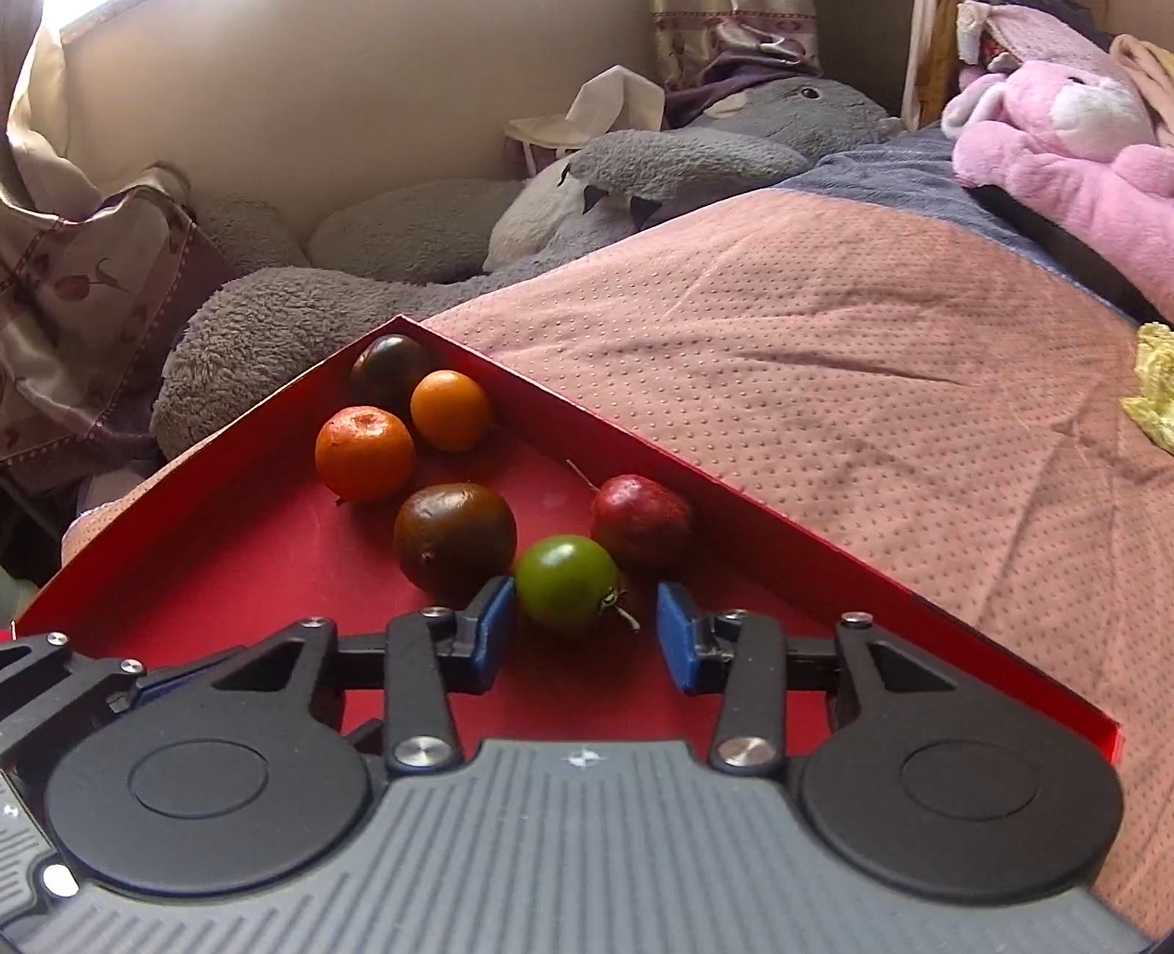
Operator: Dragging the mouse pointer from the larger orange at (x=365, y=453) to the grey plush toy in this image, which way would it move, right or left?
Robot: right
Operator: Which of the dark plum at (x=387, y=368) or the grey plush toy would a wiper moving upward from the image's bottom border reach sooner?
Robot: the dark plum
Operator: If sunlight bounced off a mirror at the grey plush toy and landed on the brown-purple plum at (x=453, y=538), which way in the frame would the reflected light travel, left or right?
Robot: left
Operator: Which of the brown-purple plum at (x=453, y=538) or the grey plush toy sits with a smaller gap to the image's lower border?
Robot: the brown-purple plum
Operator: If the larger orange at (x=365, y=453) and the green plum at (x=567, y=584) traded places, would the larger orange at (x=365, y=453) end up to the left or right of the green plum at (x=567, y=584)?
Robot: right
